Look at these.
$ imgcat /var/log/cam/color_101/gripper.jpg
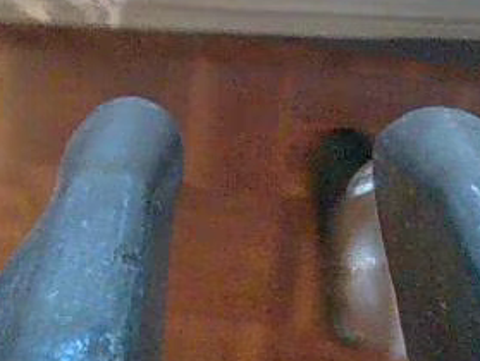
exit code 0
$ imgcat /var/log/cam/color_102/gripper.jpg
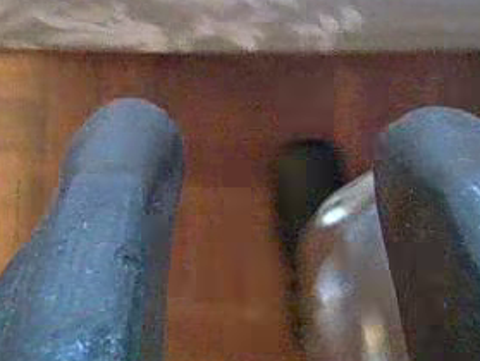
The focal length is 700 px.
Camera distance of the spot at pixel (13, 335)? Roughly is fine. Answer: about 6cm
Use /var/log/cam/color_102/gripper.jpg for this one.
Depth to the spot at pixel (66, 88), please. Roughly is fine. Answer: about 67cm
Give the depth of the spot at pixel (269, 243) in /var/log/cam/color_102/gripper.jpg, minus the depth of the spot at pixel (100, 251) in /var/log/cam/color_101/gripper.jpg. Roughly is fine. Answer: 62cm
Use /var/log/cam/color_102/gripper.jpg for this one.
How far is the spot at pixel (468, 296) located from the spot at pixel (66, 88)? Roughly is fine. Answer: about 64cm
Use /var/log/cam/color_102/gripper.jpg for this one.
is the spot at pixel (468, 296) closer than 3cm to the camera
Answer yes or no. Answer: no
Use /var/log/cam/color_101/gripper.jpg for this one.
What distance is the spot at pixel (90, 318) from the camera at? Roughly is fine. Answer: about 6cm
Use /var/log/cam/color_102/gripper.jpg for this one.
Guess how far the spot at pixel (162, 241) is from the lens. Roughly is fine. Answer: about 8cm
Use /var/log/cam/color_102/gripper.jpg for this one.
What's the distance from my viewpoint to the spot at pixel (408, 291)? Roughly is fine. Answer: about 9cm
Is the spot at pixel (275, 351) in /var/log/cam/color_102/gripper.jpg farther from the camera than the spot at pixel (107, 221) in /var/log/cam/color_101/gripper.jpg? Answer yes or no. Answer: yes
